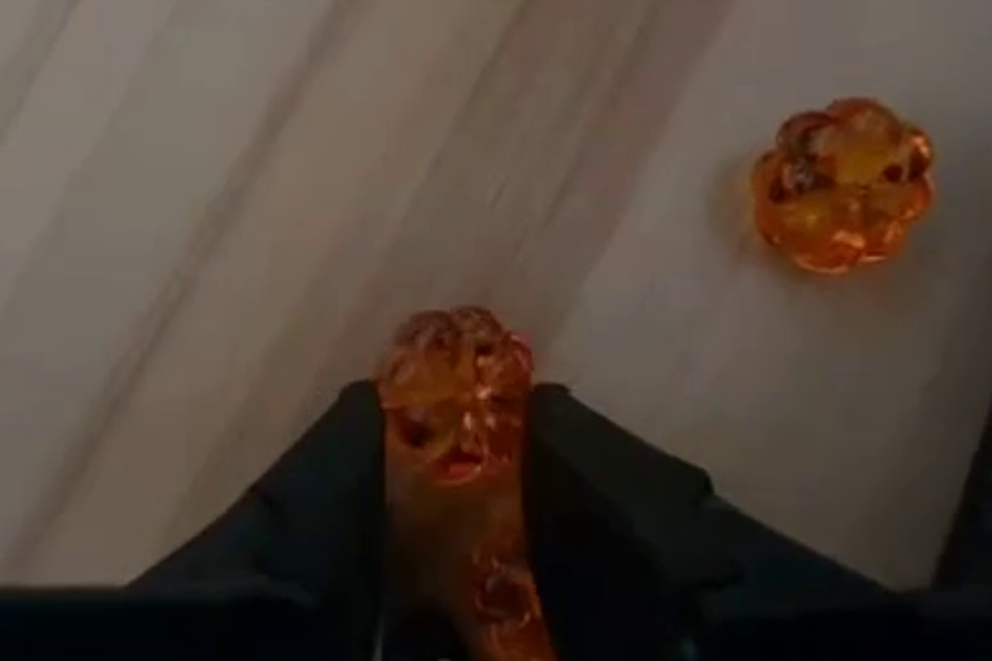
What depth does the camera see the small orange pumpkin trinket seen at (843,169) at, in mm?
109 mm, roughly.

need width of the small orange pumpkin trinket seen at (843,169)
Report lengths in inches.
0.8 in, roughly.

